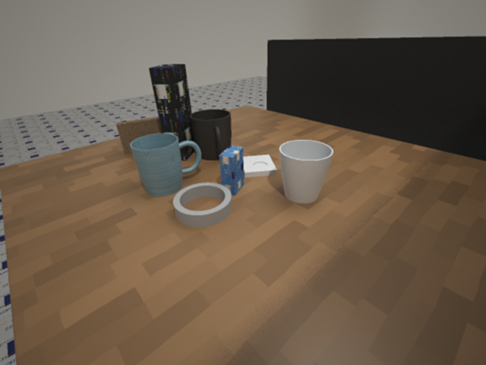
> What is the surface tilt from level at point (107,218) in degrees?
0
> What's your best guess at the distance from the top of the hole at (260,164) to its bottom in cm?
0.4
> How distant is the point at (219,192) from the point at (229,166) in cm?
5.2
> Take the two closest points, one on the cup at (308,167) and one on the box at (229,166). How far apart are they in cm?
6.9
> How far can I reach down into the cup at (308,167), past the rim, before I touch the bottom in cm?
8.6
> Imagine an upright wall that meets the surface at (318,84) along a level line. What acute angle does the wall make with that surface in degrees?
0
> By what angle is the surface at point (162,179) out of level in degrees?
86
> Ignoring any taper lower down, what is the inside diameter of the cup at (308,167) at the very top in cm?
8.3
